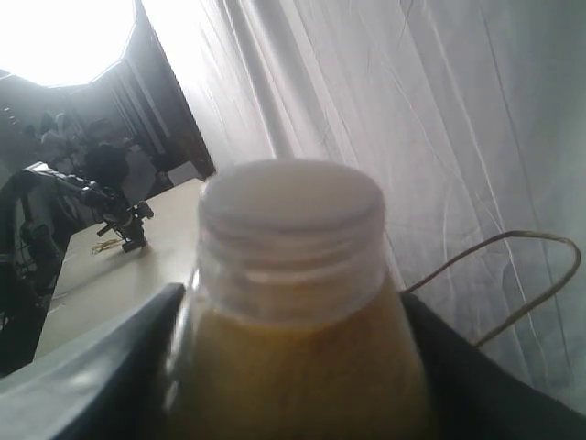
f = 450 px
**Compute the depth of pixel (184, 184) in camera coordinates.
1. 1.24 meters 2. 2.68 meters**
2.

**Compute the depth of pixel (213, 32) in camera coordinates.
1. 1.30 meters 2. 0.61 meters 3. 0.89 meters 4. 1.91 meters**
1.

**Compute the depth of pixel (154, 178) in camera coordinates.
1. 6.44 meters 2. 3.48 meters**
2.

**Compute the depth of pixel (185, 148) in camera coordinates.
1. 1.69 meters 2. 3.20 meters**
2.

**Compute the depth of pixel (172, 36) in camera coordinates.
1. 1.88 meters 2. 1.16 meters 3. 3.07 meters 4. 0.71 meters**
1.

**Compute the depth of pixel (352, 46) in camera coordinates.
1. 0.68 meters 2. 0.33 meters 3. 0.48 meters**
1.

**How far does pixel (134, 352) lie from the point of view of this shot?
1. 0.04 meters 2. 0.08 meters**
2.

